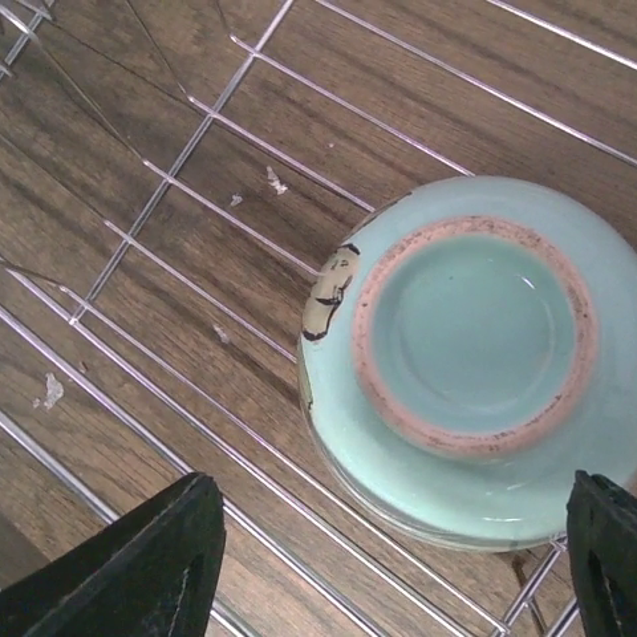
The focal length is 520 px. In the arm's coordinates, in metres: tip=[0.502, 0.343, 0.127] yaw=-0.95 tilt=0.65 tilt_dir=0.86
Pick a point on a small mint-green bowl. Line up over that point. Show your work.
Small mint-green bowl: pixel (486, 354)
Where the gripper would land: (417, 486)
Error right in the picture ≈ 0.017 m
Error up in the picture ≈ 0.029 m
Picture right, in the arm's axes = (cos(yaw), sin(yaw)) = (cos(-0.95), sin(-0.95)) = (0.582, -0.813)
Picture up, in the arm's axes = (-sin(yaw), cos(yaw)) = (0.813, 0.582)
Move = error right × picture right + error up × picture up = 0.017 × (0.582, -0.813) + 0.029 × (0.813, 0.582) = (0.033, 0.003) m
Target = tip + move = (0.502, 0.343) + (0.033, 0.003) = (0.535, 0.346) m
Length of the move = √(0.033² + 0.003²) = 0.033 m
Lined up before the move (within 0.02 m)? 0.033 ≥ 0.02, so no
